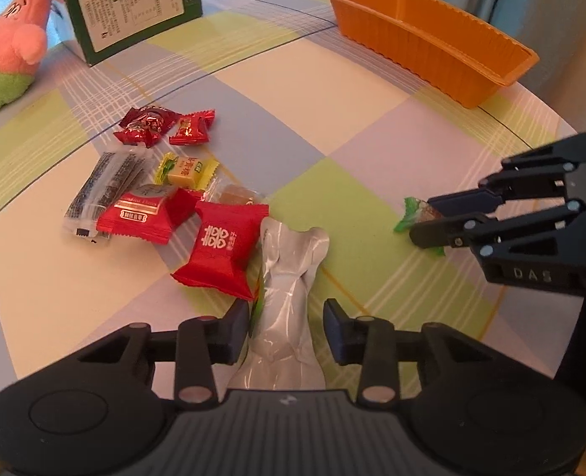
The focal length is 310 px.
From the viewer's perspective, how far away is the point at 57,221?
0.20 metres

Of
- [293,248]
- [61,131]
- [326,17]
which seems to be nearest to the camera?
[293,248]

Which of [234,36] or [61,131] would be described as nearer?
[61,131]

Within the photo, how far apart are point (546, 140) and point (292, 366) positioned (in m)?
0.41

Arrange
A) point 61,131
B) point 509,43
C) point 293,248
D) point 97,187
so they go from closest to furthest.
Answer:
point 293,248, point 97,187, point 61,131, point 509,43

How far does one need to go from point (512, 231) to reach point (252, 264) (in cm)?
14.6

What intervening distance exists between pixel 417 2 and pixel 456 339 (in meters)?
0.54

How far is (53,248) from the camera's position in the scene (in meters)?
0.19

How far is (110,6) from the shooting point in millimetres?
280

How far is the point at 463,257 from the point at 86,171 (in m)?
0.32

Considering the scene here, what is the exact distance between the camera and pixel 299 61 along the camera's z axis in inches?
12.70

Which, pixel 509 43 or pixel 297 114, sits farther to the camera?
pixel 509 43

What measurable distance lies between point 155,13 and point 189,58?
13.6cm

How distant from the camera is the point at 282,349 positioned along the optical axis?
136 mm

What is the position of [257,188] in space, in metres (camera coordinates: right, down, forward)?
(-0.026, -0.036, 0.226)

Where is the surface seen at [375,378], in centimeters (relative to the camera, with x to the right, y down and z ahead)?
(2.0, 3.3, 6.8)

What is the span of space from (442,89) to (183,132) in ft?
0.95

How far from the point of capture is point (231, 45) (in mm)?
338

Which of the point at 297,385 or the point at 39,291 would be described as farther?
the point at 39,291

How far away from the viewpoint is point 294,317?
0.476 feet

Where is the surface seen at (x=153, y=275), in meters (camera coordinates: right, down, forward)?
(-0.090, 0.025, 0.188)

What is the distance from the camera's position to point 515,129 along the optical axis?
0.29 metres

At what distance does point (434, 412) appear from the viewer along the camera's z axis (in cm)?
5.2
